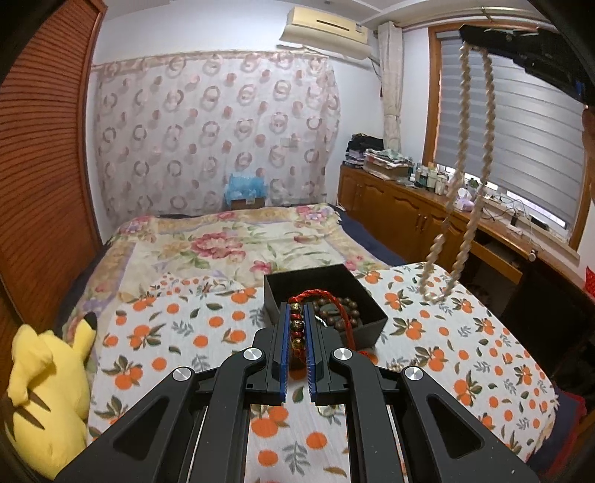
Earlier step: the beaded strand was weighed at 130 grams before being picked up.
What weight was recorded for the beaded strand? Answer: 130 grams
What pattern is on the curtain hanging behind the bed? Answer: Rings and small squares
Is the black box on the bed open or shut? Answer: Open
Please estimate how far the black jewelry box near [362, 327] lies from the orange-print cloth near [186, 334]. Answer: Estimated: 233 millimetres.
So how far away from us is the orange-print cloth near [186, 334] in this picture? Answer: The depth is 276 millimetres.
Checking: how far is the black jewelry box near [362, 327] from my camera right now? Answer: Estimated at 247 millimetres.
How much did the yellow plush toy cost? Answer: The photo doesn't show its price, so I can't tell.
